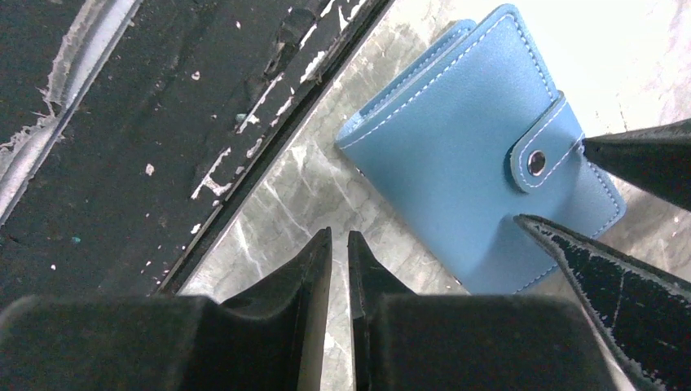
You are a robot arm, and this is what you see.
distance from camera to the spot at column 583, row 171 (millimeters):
140
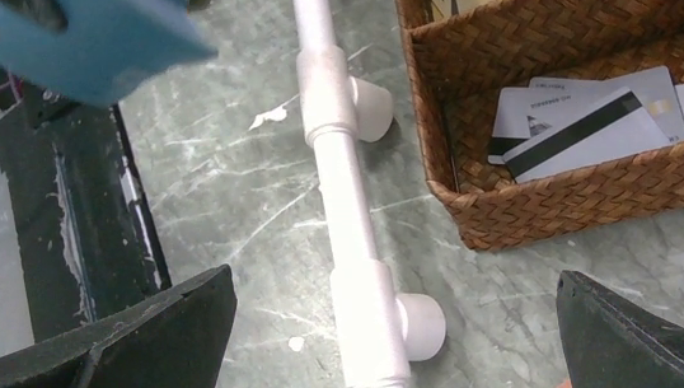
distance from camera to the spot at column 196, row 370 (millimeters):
129
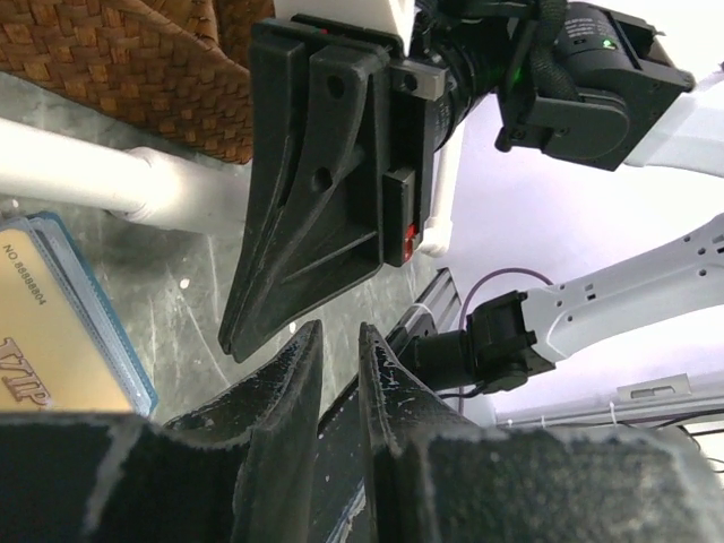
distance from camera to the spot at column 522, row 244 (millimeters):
769
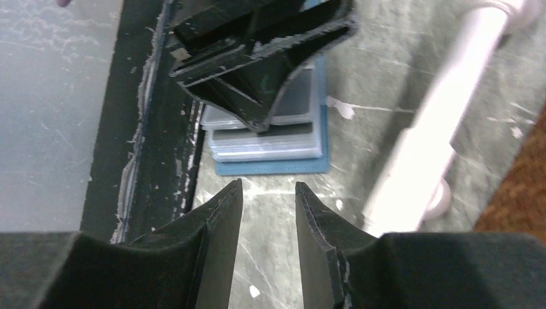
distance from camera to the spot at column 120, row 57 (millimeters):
298
